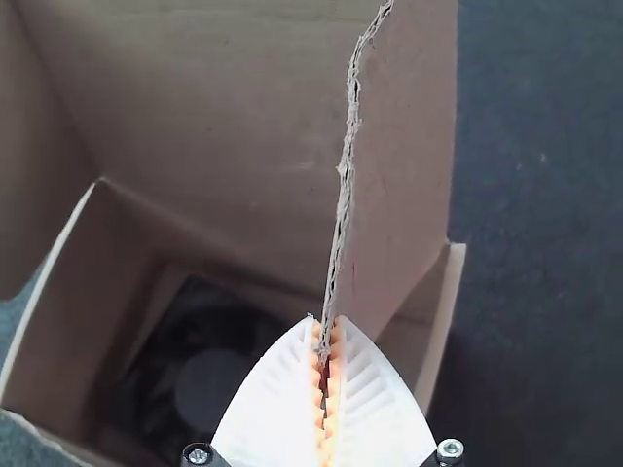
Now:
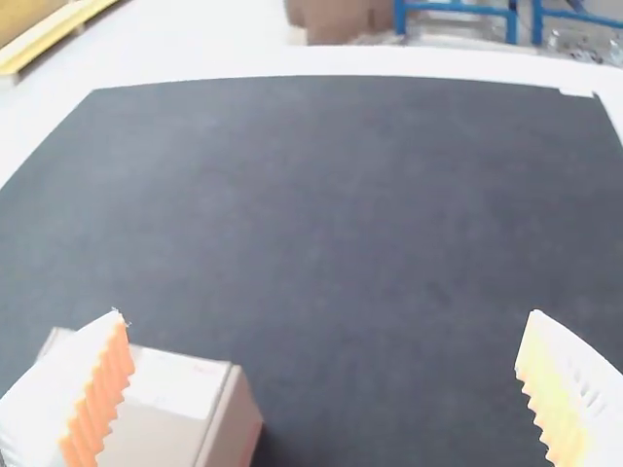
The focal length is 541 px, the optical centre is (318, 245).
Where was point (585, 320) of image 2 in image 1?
out of view
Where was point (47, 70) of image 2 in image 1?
out of view
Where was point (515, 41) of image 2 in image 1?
out of view
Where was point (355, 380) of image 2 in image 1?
[597, 295]
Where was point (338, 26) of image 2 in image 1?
out of view
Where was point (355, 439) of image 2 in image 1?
[593, 394]
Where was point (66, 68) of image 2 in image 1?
out of view
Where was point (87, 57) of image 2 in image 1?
out of view
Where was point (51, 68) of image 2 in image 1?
out of view
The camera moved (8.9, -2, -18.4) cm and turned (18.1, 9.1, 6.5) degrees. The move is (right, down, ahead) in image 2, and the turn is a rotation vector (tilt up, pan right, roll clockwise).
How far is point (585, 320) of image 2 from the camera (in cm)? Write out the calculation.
In image 1: out of view, so can't triangulate
Depth by eye ≈ 45.8 cm
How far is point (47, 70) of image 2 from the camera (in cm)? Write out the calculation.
In image 1: out of view, so can't triangulate
Depth by eye ≈ 331.1 cm
